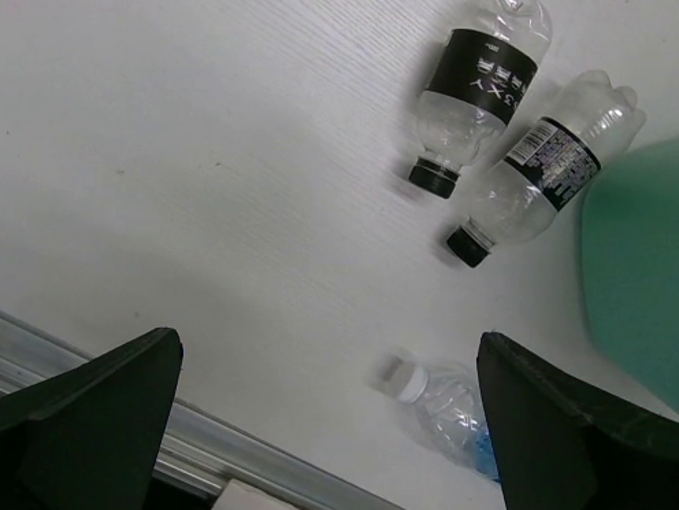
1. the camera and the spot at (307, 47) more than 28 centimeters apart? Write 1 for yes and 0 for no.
1
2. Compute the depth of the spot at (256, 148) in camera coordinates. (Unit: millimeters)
385 millimeters
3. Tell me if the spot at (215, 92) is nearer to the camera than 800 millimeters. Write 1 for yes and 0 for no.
1
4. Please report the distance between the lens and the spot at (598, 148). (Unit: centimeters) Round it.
36 centimeters
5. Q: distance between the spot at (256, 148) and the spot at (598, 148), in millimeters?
233 millimeters
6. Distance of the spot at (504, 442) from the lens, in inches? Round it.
5 inches
